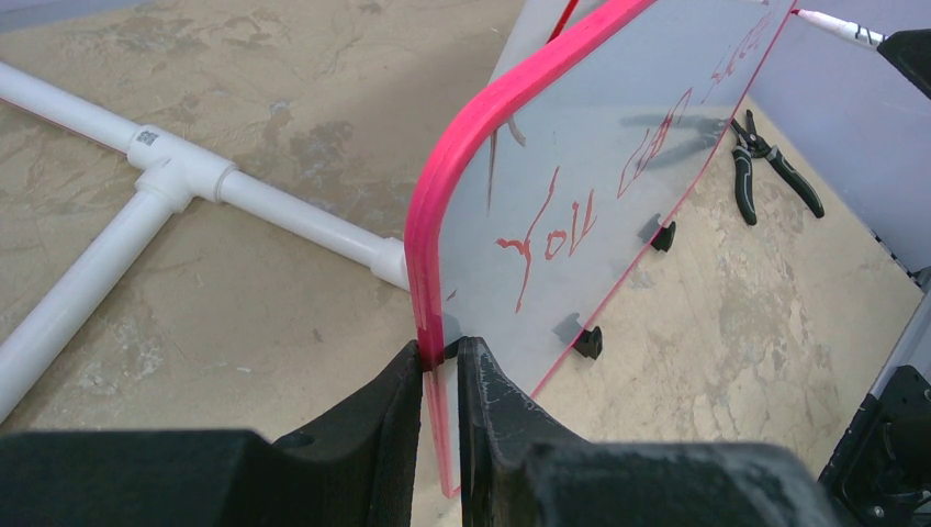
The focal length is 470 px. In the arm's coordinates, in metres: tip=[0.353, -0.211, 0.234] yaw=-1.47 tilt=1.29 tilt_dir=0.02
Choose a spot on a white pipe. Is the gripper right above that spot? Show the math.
White pipe: pixel (30, 348)
Spot straight below the gripper: (446, 344)
Gap right in the picture ≈ -0.205 m
Gap up in the picture ≈ 0.033 m
Picture right, in the arm's axes = (cos(yaw), sin(yaw)) = (cos(-1.47), sin(-1.47)) = (0.101, -0.995)
Picture up, in the arm's axes = (-sin(yaw), cos(yaw)) = (0.995, 0.101)
Move = gap right · picture right + gap up · picture up = -0.205 · (0.101, -0.995) + 0.033 · (0.995, 0.101) = (0.012, 0.207) m
New position = tip + move = (0.353, -0.211) + (0.012, 0.207) = (0.365, -0.004) m
Distance to move = √(0.012² + 0.207²) = 0.207 m
Lined up (within 0.02 m)? 0.207 ≥ 0.02, so no
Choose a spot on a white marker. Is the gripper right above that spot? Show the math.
White marker: pixel (851, 32)
Spot straight below the gripper: (446, 344)
Gap right in the picture ≈ 0.253 m
Gap up in the picture ≈ 0.217 m
Picture right, in the arm's axes = (cos(yaw), sin(yaw)) = (cos(-1.47), sin(-1.47)) = (0.101, -0.995)
Picture up, in the arm's axes = (-sin(yaw), cos(yaw)) = (0.995, 0.101)
Move = gap right · picture right + gap up · picture up = 0.253 · (0.101, -0.995) + 0.217 · (0.995, 0.101) = (0.241, -0.230) m
New position = tip + move = (0.353, -0.211) + (0.241, -0.230) = (0.594, -0.441) m
Distance to move = √(0.241² + (-0.230)²) = 0.333 m
Lined up (within 0.02 m)? 0.333 ≥ 0.02, so no
